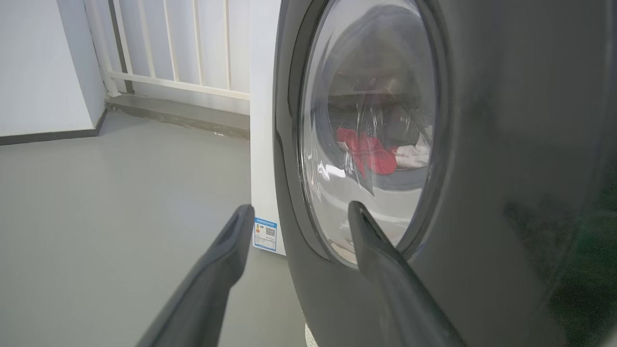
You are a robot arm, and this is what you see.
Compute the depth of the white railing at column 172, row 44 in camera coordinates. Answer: I'd estimate 42.3 in.
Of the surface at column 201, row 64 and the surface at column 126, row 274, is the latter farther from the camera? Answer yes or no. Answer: no
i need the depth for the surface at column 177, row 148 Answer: 43.3 in or so.
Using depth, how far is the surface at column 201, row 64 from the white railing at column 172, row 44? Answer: My estimate is 6.1 in.
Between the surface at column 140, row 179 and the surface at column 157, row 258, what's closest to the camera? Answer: The surface at column 157, row 258, I think.
